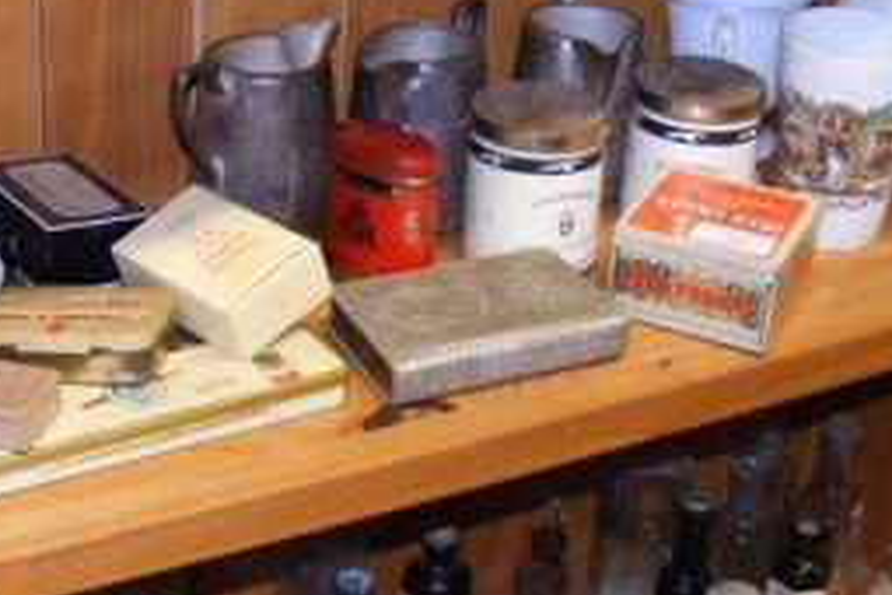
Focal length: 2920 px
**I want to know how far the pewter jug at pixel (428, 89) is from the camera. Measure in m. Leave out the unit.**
1.236

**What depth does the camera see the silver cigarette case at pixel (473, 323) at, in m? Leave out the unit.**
1.156

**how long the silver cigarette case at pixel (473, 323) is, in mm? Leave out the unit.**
113

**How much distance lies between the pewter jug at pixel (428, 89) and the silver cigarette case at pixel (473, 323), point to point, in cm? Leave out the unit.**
12.6

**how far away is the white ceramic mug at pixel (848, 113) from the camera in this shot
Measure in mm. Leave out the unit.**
1224

